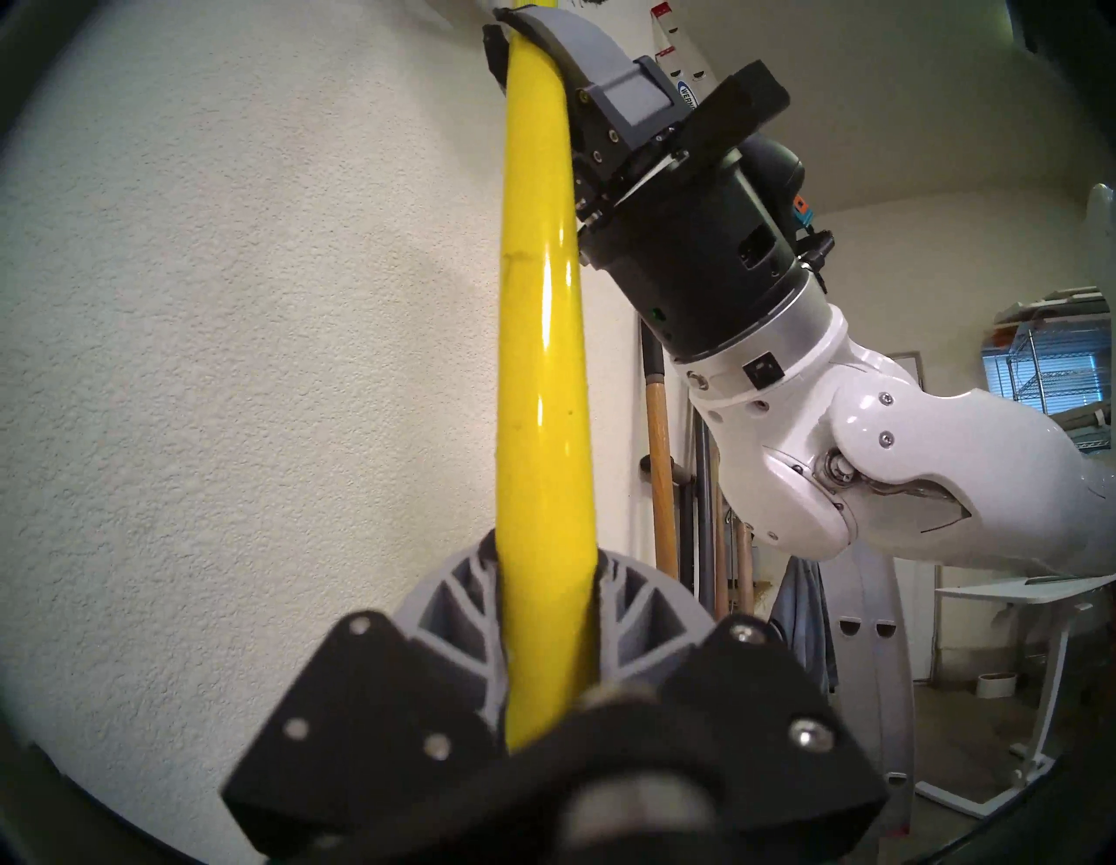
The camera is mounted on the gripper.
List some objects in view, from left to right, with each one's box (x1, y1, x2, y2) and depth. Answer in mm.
- wooden tool handle: [646, 380, 678, 579], 710 mm
- wooden tool handle: [711, 444, 729, 621], 828 mm
- gray cloth: [769, 557, 837, 694], 1160 mm

